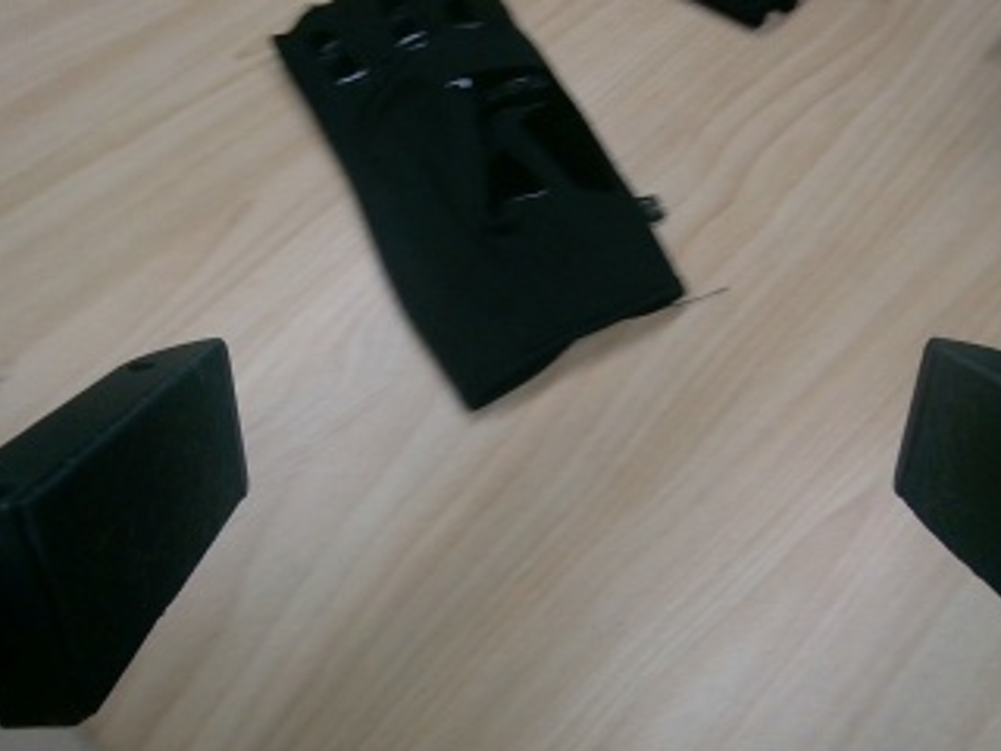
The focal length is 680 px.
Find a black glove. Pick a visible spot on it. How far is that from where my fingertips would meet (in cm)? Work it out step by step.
Where the fingertips would meet: at (587, 414), depth ≈ 11.2 cm
Black glove: at (523, 258), depth ≈ 23.7 cm
Forward = object depth − fingertip depth = 23.7 − 11.2 = 12.5 cm
Right of the fingertips ≈ -1.0 cm
Down from the fingertips ≈ -4.7 cm
Total distance = √(forward² + right² + down²) = √(12.5² + (-1.0)² + (-4.7)²) = 13.4 cm
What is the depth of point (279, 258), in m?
0.248
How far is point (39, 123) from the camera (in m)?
0.266
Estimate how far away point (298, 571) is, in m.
0.207
